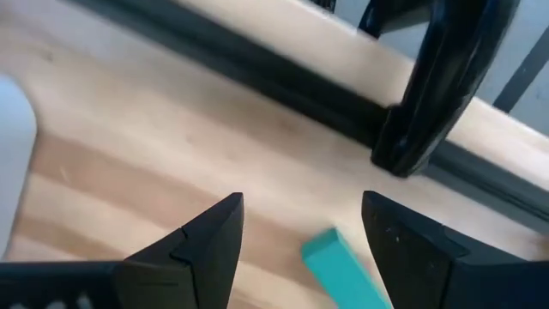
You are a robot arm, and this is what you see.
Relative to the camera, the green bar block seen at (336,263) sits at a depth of 15 cm.
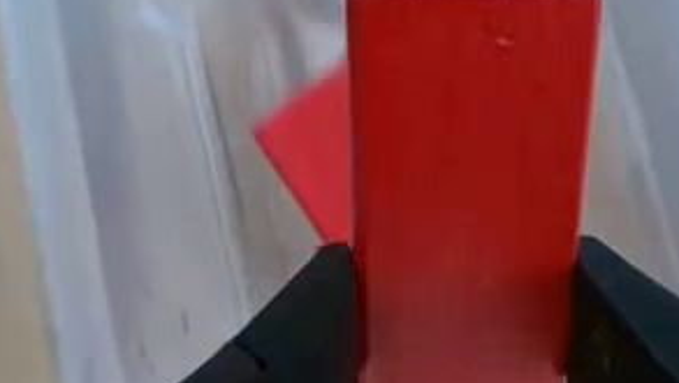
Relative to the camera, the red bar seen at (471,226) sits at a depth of 9 cm.
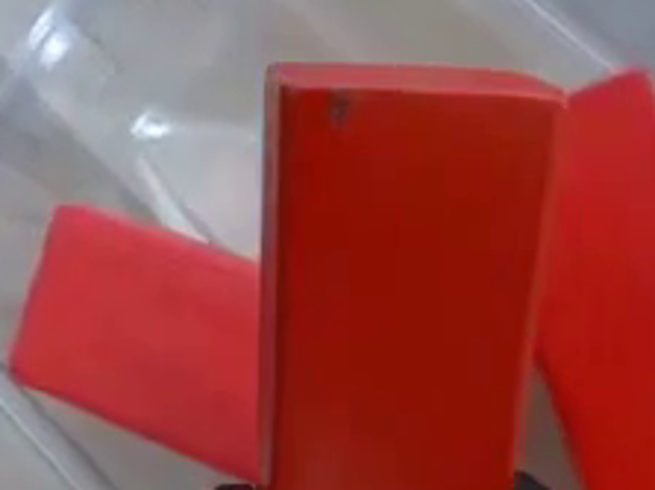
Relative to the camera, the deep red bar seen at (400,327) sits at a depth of 8 cm.
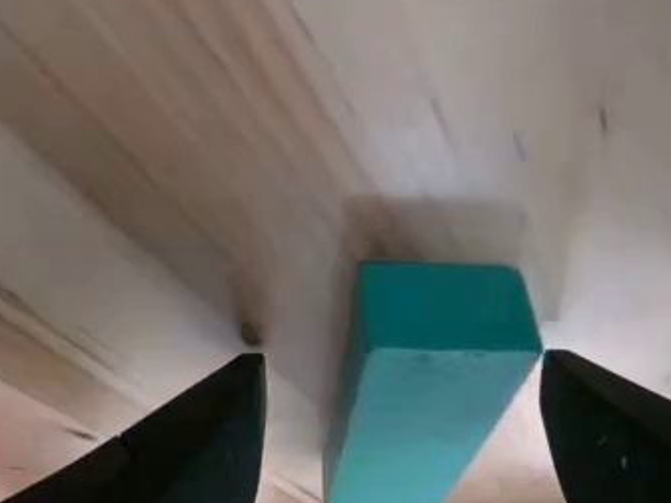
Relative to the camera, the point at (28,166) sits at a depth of 8 cm.
